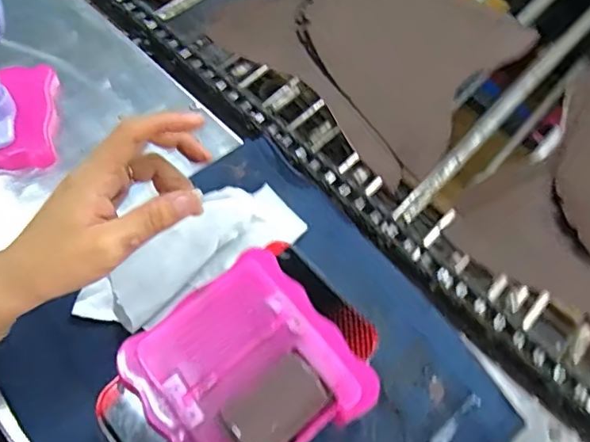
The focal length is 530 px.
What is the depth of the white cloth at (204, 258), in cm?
43.5
